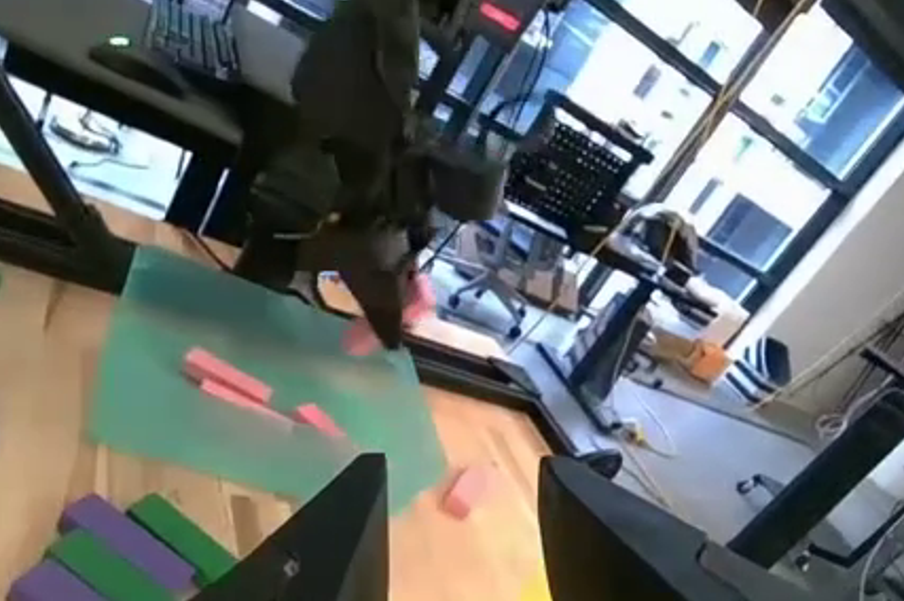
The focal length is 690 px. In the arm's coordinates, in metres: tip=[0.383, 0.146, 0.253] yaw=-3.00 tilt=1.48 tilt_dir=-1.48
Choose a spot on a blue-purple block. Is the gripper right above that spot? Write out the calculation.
Blue-purple block: at (89, 515)
Spot straight below the gripper: below the image
Offset right in the image ≈ -0.084 m
Offset up in the image ≈ 0.211 m
Image right, in the arm's axes = (cos(yaw), sin(yaw)) = (cos(-3.00), sin(-3.00)) = (-0.990, -0.141)
Image up, in the arm's axes = (-sin(yaw), cos(yaw)) = (0.141, -0.990)
Move = offset right * image right + offset up * image up = -0.084 * (-0.990, -0.141) + 0.211 * (0.141, -0.990) = (0.113, -0.197) m
Goal = tip + move = (0.383, 0.146) + (0.113, -0.197) = (0.496, -0.051) m
Length of the move = sqrt(0.113^2 + (-0.197)^2) = 0.227 m
Lined up (within 0.02 m)? 0.227 >= 0.02, so no
